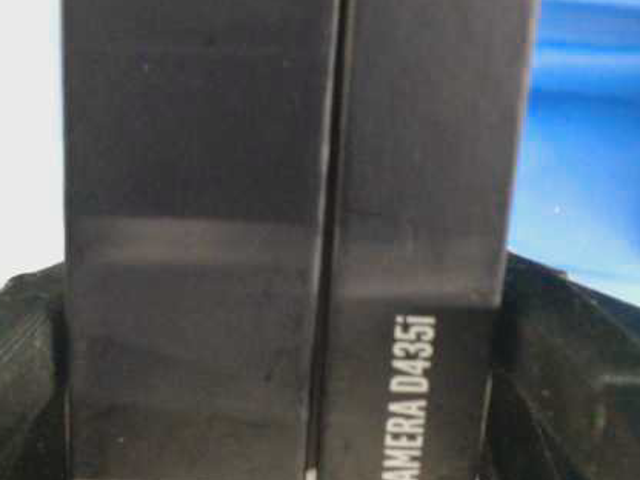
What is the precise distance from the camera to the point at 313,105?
4.14 inches

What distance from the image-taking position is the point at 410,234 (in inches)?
4.35

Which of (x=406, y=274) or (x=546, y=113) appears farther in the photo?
(x=546, y=113)

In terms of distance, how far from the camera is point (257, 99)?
4.13 inches

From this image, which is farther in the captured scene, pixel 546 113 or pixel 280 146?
pixel 546 113

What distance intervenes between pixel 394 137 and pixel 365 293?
18 mm

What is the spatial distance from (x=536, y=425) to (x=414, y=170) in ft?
0.13

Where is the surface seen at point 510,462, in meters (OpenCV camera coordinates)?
(0.024, 0.028, 0.126)

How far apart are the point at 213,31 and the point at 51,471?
0.194ft

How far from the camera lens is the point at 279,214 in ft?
0.36

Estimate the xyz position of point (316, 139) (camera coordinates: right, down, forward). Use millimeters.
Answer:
(0, -11, 106)

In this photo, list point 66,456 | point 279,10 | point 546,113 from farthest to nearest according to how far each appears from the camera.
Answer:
point 546,113 > point 66,456 > point 279,10

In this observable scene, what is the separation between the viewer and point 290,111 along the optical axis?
105 millimetres

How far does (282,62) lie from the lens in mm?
104

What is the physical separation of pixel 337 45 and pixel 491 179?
2.2cm

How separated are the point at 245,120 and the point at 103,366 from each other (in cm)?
3.4

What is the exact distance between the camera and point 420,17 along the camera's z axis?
10.3 centimetres

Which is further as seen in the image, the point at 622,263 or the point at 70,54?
the point at 622,263

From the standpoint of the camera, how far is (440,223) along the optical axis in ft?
0.36

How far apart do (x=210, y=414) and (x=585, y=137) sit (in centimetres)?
28.7

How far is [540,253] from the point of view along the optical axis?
39.3cm

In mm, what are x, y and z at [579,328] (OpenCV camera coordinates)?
(28, 10, 109)

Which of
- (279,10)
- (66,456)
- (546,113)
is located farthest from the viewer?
(546,113)
